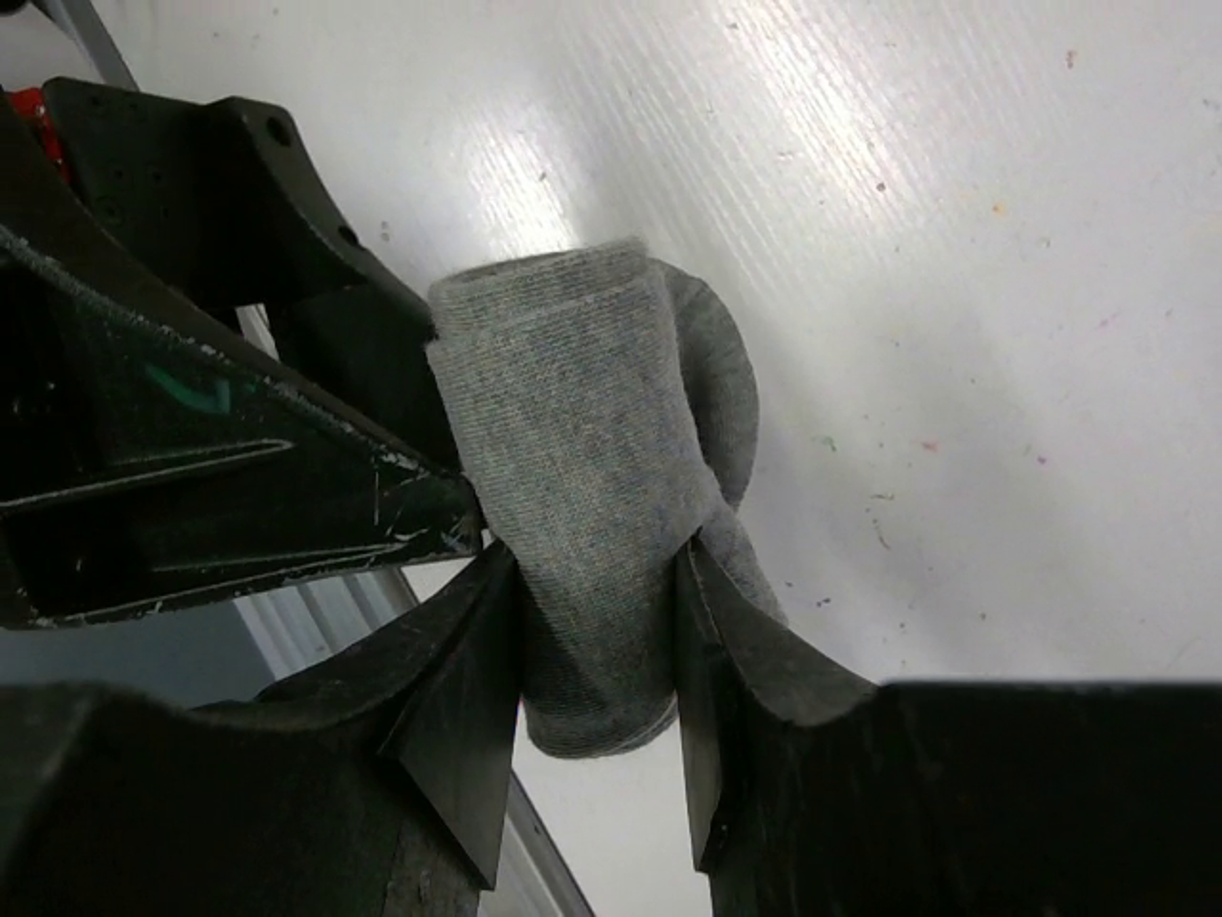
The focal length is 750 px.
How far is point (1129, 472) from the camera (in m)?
0.283
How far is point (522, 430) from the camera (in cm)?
11.7
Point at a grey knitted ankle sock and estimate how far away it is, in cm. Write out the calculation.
Pixel: (592, 367)
Edges: (561, 255), (671, 668)
Size in pixels = √((671 - 561)² + (668 - 255)²) = 427 px
Actual size ≈ 7.2 cm
Distance from the camera = focal length × actual size / size in pixels = 750 × 7.2 / 427 = 12.6 cm
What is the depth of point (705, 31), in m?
0.303
